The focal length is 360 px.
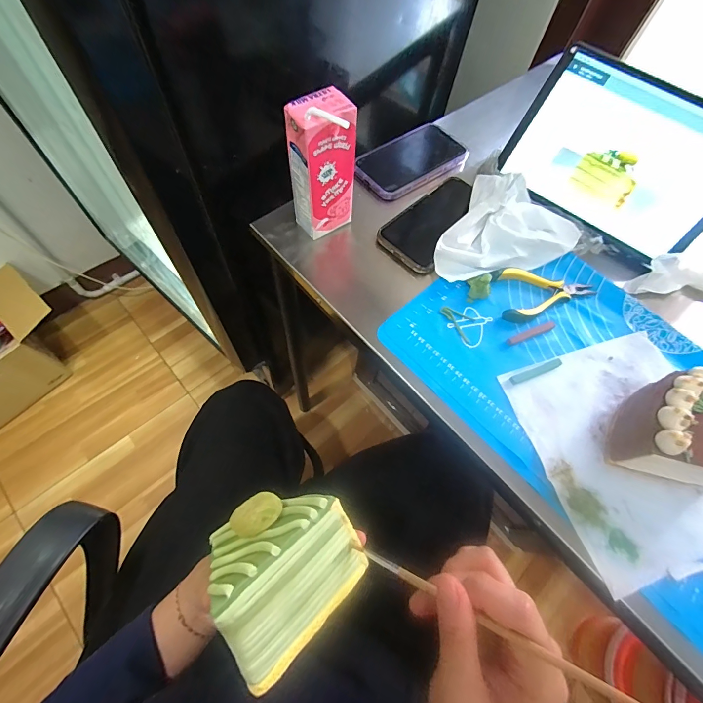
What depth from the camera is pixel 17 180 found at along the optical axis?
872mm

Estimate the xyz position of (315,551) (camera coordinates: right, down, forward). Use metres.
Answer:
(-0.021, 0.120, 0.213)

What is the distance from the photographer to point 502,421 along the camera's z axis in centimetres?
33.7

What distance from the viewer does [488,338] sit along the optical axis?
372mm

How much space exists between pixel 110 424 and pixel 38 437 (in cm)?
17.9

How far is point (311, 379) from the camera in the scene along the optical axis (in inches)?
43.94

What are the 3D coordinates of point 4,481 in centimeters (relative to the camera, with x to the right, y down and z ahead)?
(-90.9, 34.1, 93.1)

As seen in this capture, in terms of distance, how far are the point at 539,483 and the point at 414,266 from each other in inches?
9.81

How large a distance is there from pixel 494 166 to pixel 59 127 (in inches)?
34.35

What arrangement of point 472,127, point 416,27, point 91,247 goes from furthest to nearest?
1. point 91,247
2. point 416,27
3. point 472,127

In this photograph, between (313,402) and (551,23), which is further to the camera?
(313,402)

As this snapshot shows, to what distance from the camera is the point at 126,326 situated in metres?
1.16

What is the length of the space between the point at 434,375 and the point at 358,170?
283 mm

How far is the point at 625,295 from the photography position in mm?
400

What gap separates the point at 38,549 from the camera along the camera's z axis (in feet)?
1.12

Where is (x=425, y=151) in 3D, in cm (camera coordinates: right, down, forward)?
(10.7, -28.9, 51.3)

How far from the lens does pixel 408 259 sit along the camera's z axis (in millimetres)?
404

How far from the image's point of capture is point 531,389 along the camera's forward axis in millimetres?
349

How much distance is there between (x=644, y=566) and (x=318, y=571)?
0.27m

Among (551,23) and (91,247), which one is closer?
(551,23)

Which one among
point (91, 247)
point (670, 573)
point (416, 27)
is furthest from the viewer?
point (91, 247)

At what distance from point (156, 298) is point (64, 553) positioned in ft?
3.38

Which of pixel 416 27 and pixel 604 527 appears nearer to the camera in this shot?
pixel 604 527
